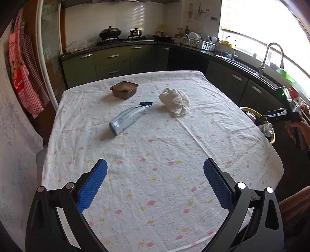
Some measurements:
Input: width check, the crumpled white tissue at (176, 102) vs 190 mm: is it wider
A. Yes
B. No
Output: B
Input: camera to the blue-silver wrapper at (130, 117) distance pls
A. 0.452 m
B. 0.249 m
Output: B
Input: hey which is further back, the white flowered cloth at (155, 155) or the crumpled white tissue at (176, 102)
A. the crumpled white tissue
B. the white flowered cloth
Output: A
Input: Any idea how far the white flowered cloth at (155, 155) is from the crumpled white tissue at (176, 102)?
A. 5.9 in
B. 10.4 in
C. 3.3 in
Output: A
